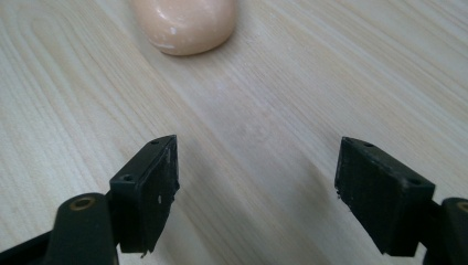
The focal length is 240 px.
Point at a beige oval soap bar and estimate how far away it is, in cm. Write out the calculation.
Location: (188, 25)
Edge pixels: (141, 27), (234, 27)
Apparent span = 234 - 141 = 93 px
Physical span ~ 4.8 cm
Depth = focal length * physical span / apparent span = 240 * 4.8 / 93 = 12.4 cm
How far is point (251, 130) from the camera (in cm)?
12.3
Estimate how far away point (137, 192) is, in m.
0.06
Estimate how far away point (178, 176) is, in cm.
11.3
